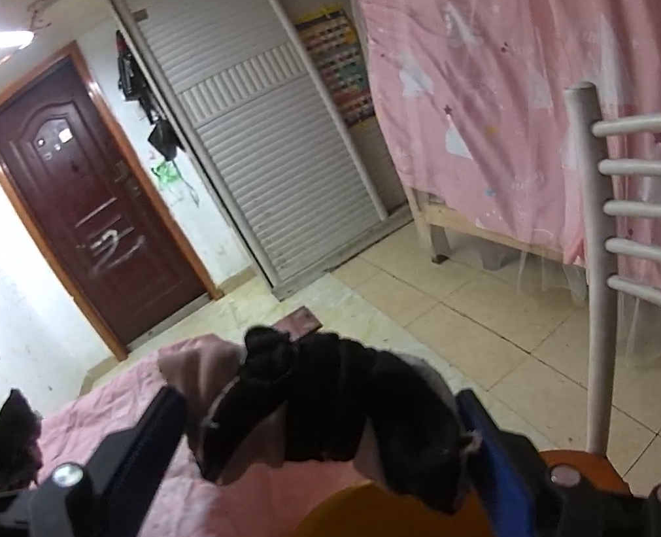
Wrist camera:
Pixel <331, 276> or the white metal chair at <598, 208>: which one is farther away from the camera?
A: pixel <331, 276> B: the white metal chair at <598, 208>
A
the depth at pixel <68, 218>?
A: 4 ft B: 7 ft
B
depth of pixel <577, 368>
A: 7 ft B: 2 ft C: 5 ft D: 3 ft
D
